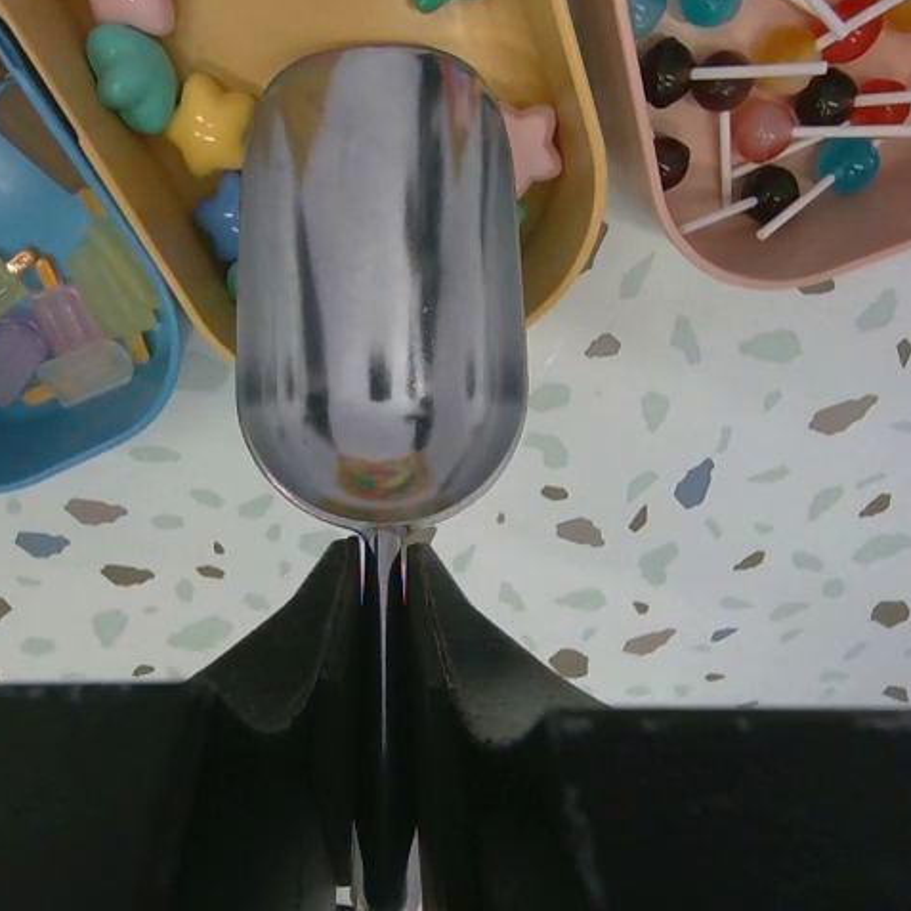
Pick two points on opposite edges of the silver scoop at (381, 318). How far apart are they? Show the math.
True size ~ 8.7 cm
Endpoints: (381, 46), (381, 610)
Apparent size = 610 - 46 = 564 px
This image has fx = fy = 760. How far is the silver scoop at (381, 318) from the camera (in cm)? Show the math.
Distance from the camera = focal length * true size / apparent size = 760 * 8.7 / 564 = 11.7 cm
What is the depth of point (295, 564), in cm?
28.4
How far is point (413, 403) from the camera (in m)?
0.124
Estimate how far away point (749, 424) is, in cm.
25.8
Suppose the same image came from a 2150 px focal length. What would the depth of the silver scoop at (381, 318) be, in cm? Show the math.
Distance from the camera = focal length * true size / apparent size = 2150 * 8.7 / 564 = 33.2 cm
